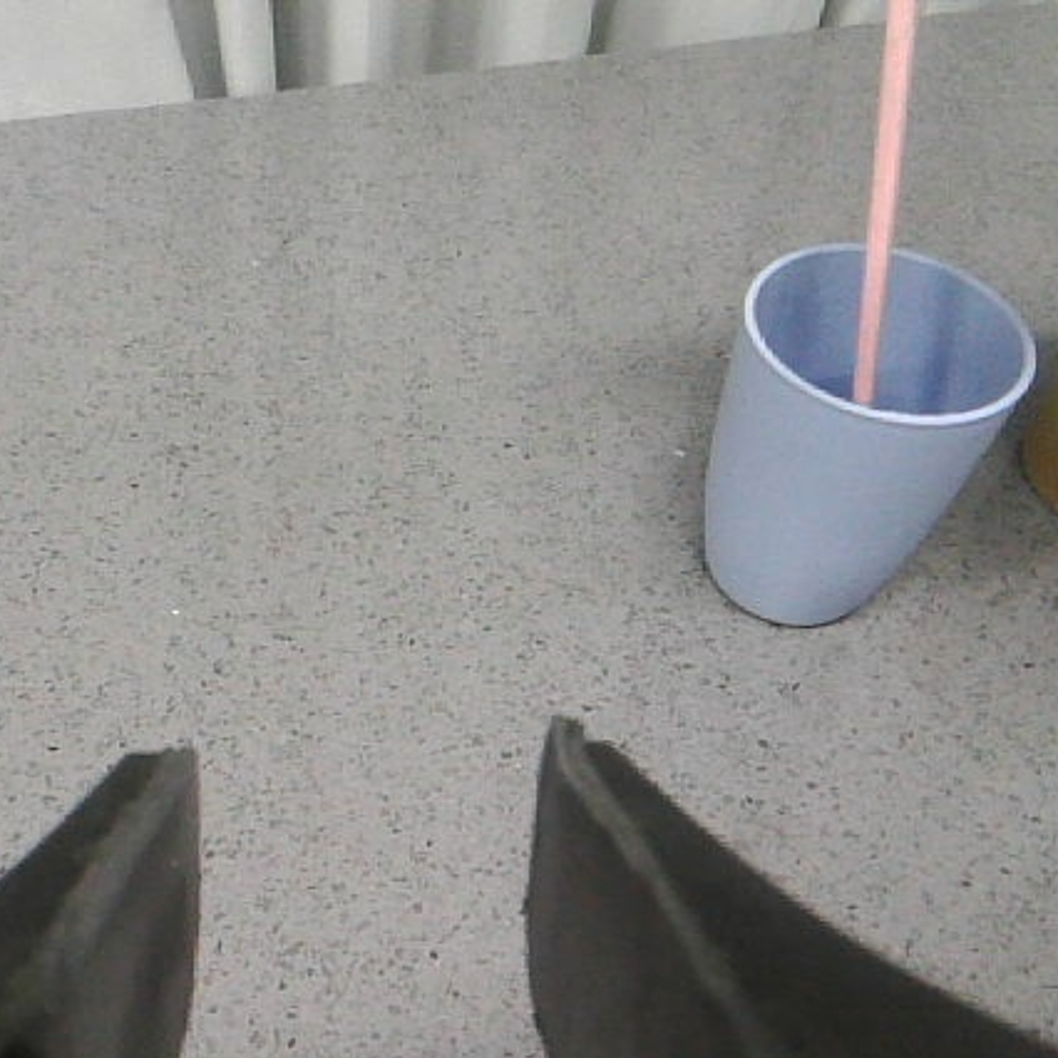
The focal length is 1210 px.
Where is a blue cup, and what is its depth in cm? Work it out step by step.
Position in the image: (828, 485)
Edge pixels: (722, 587), (938, 263)
Span in pixels = √((938 − 722)² + (587 − 263)²) = 389 px
Real span ≈ 11.6 cm
Distance from the camera = focal length × real span / span in pixels = 1210 × 11.6 / 389 = 36.1 cm
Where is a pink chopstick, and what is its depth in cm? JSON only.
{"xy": [877, 209], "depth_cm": 32.5}
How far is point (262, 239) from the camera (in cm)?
54.3
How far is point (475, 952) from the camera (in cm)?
32.8
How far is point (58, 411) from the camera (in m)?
0.467
